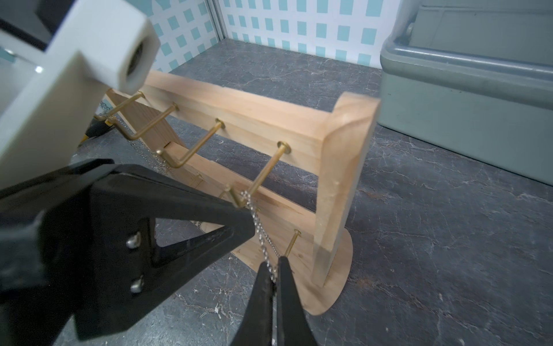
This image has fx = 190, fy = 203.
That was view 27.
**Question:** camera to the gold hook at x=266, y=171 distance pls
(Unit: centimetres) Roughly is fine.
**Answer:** Approximately 8 cm

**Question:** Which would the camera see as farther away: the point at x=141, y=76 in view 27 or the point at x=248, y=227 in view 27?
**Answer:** The point at x=248, y=227 in view 27

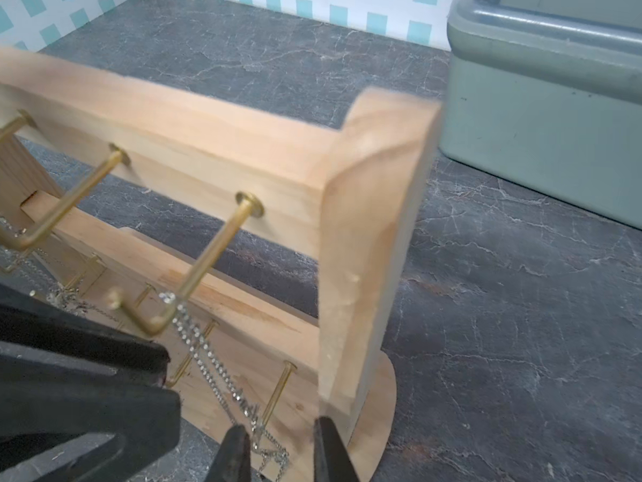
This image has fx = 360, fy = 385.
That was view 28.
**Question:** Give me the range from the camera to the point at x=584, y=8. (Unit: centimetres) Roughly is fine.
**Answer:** Approximately 23 cm

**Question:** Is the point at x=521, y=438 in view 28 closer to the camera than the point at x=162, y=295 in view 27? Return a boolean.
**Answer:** False

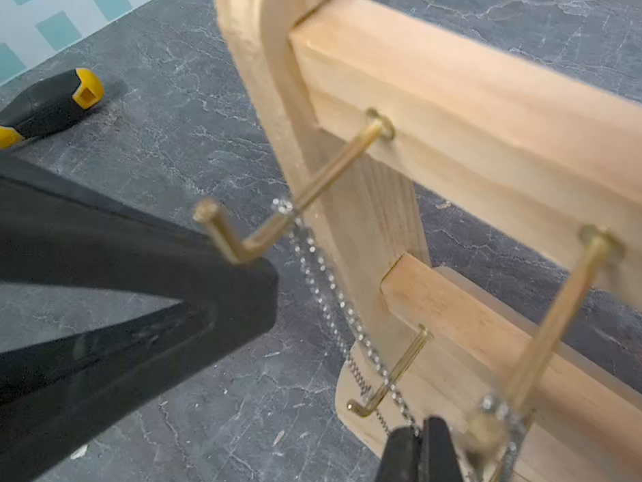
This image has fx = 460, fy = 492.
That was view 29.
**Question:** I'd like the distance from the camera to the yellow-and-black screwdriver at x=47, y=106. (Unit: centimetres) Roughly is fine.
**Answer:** Approximately 39 cm

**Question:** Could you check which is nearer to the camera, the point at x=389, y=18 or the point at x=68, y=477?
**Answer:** The point at x=389, y=18

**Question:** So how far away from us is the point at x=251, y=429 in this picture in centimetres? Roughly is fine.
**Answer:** Approximately 24 cm

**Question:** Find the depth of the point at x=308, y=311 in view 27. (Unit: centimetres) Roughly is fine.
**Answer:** Approximately 18 cm

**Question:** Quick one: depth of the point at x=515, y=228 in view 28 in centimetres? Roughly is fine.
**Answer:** Approximately 29 cm

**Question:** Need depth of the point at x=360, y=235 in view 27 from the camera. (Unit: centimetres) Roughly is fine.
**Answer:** Approximately 22 cm

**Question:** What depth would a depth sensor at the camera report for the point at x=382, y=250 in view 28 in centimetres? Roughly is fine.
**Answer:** Approximately 6 cm

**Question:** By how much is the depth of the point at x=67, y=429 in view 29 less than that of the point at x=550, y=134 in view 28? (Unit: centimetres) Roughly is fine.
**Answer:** 16 cm

